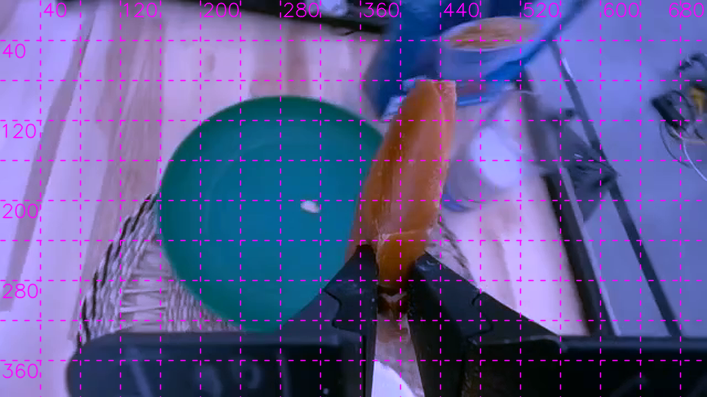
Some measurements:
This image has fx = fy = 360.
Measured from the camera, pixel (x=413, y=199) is 9.7 centimeters away.
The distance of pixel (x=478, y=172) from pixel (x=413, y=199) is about 30.0 centimeters.
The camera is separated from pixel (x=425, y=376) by 8.3 centimeters.
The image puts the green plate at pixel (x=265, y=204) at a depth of 37.9 centimeters.
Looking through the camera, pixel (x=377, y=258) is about 9.5 centimeters away.
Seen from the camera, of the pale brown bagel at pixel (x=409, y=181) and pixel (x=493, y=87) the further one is pixel (x=493, y=87).
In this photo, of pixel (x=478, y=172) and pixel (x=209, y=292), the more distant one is pixel (x=478, y=172).
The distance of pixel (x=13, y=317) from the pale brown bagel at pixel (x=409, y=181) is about 37.0 centimeters.
